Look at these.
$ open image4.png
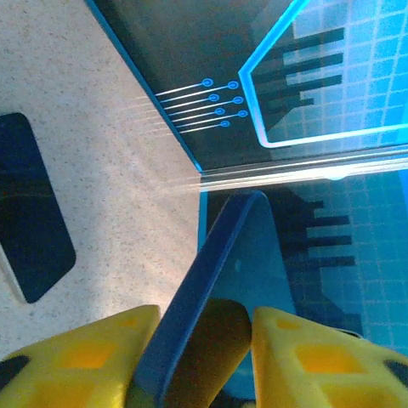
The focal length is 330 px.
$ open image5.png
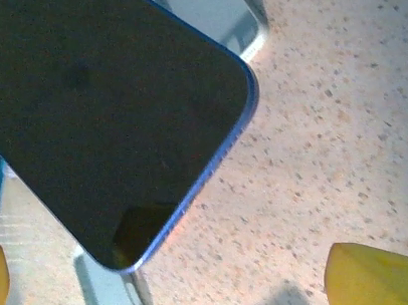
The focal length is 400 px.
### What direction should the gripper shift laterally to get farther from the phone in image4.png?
right

